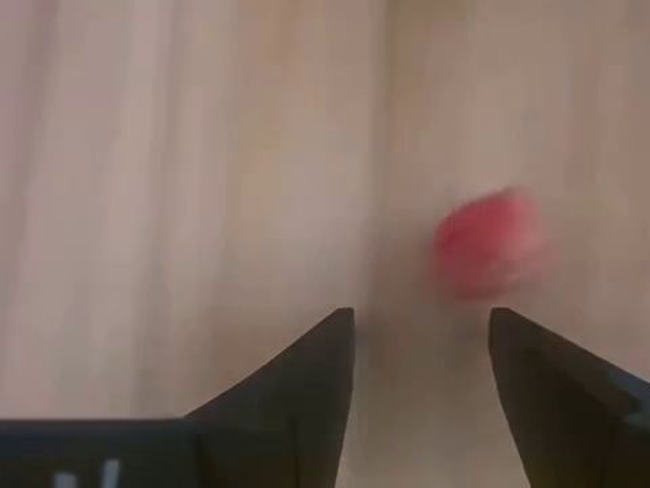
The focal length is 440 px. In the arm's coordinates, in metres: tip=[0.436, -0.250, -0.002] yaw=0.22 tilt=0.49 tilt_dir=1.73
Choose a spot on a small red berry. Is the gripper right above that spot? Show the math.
Small red berry: pixel (489, 244)
Spot straight below the gripper: (425, 321)
Offset right in the image ≈ 0.018 m
Offset up in the image ≈ 0.021 m
Image right, in the arm's axes = (cos(yaw), sin(yaw)) = (cos(0.22), sin(0.22)) = (0.976, 0.218)
Image up, in the arm's axes = (-sin(yaw), cos(yaw)) = (-0.218, 0.976)
Move = offset right * image right + offset up * image up = 0.018 * (0.976, 0.218) + 0.021 * (-0.218, 0.976) = (0.013, 0.024) m
New position = tip + move = (0.436, -0.250) + (0.013, 0.024) = (0.449, -0.226) m
Length of the move = sqrt(0.013^2 + 0.024^2) = 0.027 m
Lined up (within 0.02 m)? 0.027 >= 0.02, so no
